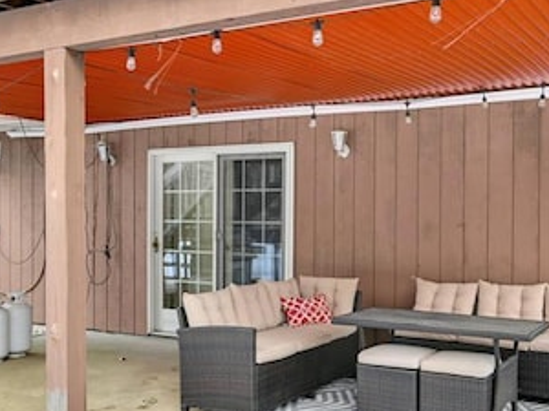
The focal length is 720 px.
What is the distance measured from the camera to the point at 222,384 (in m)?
4.78

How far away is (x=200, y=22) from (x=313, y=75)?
2.04m

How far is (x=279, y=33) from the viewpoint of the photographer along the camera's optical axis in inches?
154

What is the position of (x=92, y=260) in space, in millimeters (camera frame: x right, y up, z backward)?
(-2105, -637, -8351)

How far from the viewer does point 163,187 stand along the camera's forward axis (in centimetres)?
793

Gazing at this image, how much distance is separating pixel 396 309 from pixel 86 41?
135 inches

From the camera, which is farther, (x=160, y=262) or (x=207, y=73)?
(x=160, y=262)

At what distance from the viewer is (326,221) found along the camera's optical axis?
6.85 meters

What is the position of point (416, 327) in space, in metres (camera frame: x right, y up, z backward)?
(0.91, -0.79, -4.65)

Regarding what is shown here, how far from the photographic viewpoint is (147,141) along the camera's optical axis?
795 centimetres

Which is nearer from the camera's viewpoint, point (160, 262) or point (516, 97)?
point (516, 97)

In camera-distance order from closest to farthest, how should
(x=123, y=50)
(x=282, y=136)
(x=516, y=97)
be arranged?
(x=123, y=50) → (x=516, y=97) → (x=282, y=136)

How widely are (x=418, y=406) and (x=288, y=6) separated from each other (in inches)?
108

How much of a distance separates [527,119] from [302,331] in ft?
8.29

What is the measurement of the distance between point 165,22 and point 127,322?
538 cm

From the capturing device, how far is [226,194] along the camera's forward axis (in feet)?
24.4

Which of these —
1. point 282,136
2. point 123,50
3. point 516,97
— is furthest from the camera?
point 282,136

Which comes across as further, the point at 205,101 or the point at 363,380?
the point at 205,101

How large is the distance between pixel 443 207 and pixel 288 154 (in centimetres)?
164

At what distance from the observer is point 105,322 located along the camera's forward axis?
8274 millimetres

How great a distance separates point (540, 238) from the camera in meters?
5.86

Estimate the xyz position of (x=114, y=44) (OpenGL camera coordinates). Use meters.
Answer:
(-0.78, 0.78, -3.55)

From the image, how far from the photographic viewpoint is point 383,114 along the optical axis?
6573 mm
